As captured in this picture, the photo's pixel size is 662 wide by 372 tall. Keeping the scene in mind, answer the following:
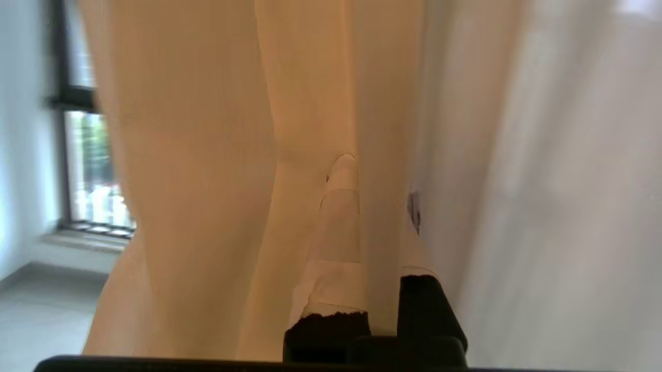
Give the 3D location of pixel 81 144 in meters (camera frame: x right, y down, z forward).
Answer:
(-1.437, -0.252, 1.891)

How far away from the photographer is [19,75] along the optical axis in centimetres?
167.1

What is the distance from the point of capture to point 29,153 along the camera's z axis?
1.777 metres

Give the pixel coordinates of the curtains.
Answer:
[382,129]

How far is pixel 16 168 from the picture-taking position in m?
1.780

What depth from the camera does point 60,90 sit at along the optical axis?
1795 millimetres

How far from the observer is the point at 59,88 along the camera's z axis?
70.60 inches

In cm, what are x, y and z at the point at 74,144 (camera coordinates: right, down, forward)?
(-147.6, -24.9, 188.8)

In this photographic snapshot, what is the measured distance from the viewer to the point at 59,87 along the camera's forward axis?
1.792 meters

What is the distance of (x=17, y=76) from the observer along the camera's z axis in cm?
167.0

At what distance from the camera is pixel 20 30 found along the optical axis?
162.5cm
